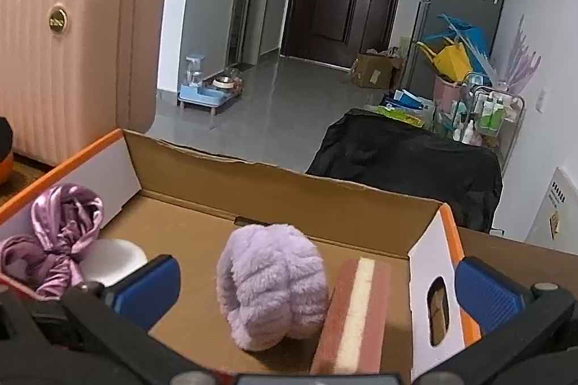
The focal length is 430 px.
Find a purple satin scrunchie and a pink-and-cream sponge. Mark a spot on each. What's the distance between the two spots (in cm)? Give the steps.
Purple satin scrunchie: pixel (62, 233), depth ≈ 24.7 cm
Pink-and-cream sponge: pixel (355, 318), depth ≈ 22.6 cm
Difference in the image plane ≈ 19.8 cm
Depth difference = 24.7 - 22.6 = 2.1 cm
Straight-line distance = √(difference in the image plane² + depth difference²) = √(19.8² + 2.1²) = 19.9 cm
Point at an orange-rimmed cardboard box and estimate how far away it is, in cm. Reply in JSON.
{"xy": [438, 239], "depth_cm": 35.2}
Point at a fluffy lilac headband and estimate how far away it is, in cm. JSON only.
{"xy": [270, 287], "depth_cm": 23.0}
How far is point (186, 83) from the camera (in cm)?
284.2
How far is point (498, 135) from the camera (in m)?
1.780
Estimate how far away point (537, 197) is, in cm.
139.5
